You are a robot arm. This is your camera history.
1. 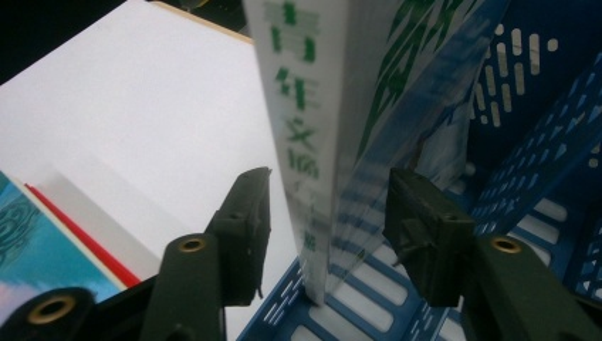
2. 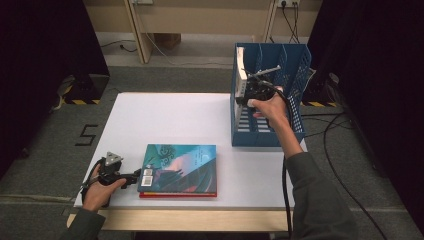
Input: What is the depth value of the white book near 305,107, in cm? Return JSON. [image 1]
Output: {"result_cm": 5.8}
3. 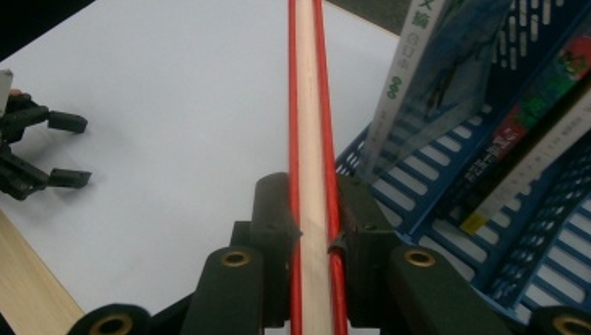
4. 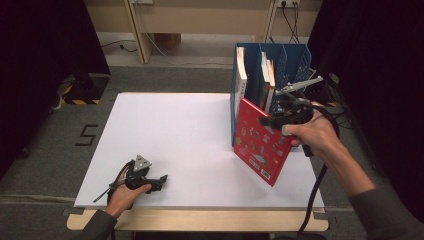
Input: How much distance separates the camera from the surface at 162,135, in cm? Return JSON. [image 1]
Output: {"result_cm": 35.8}
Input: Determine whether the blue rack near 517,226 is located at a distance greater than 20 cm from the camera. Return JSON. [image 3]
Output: {"result": true}
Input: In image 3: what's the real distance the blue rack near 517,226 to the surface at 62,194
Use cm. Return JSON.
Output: {"result_cm": 49.6}
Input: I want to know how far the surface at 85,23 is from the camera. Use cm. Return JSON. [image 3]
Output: {"result_cm": 53.0}
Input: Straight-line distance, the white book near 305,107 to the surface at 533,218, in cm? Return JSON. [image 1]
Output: {"result_cm": 30.0}
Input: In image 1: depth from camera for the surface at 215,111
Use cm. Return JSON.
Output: {"result_cm": 36.9}
